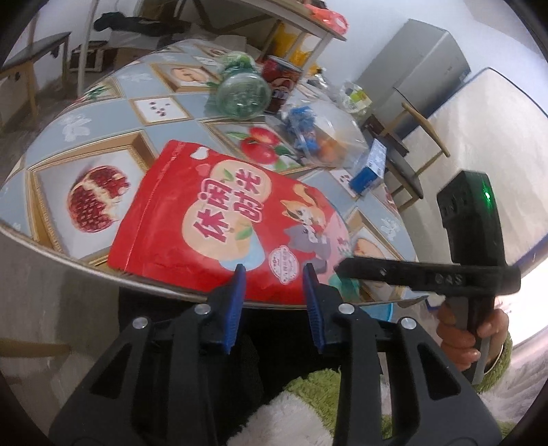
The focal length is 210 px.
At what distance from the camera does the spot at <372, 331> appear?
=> 0.061 meters
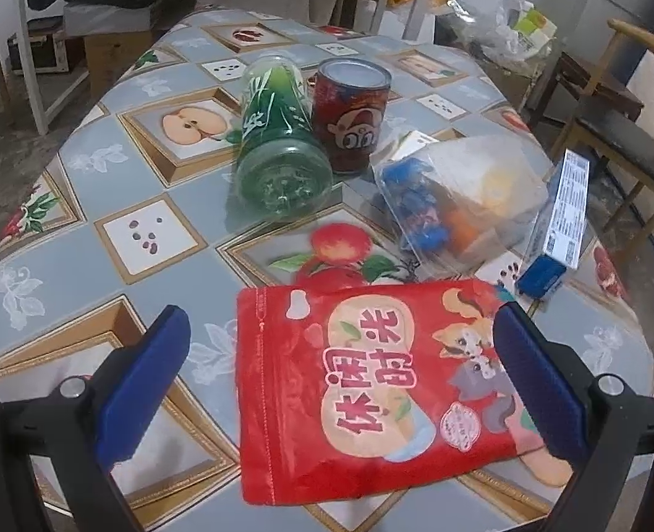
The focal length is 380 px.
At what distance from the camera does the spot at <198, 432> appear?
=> 0.190 meters
